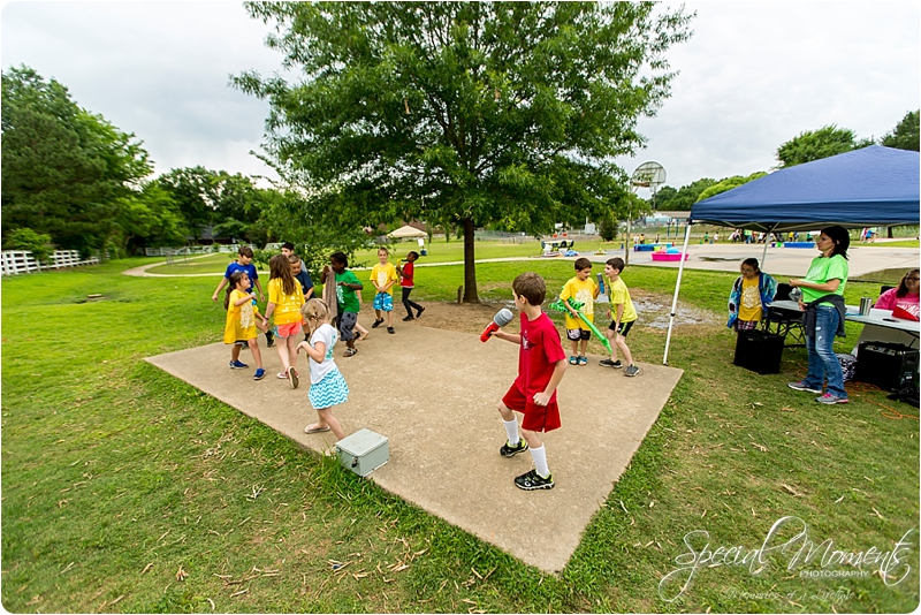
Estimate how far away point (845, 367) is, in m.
4.52
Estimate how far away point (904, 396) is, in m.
3.96
